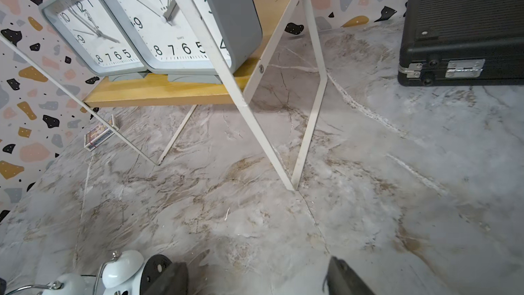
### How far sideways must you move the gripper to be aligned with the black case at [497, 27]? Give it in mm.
263 to the right

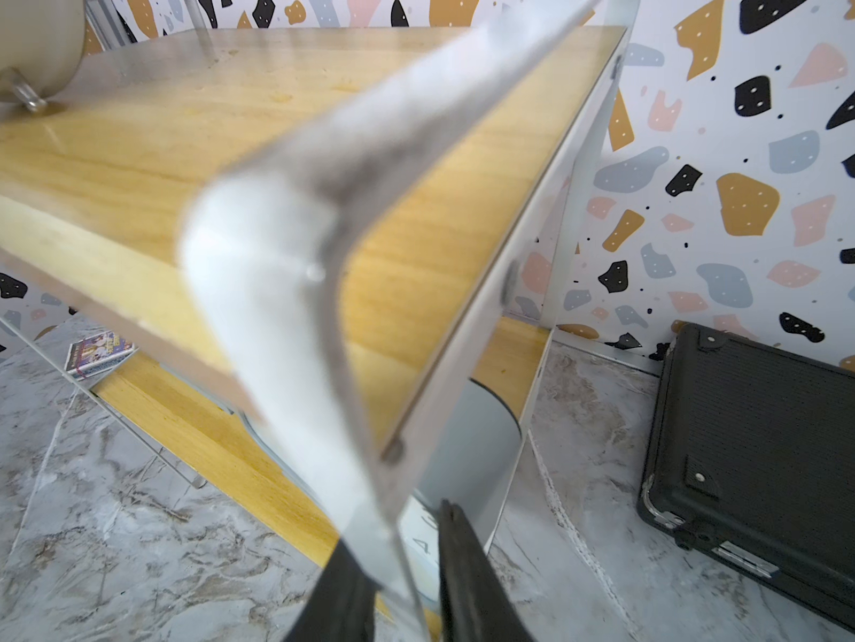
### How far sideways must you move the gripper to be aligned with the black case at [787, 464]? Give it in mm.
304 to the right

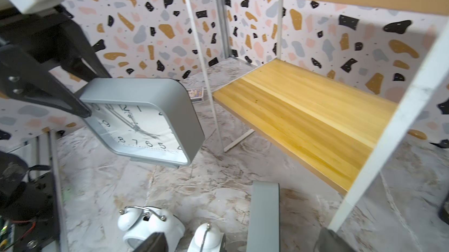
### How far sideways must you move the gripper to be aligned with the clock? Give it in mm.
122 to the left

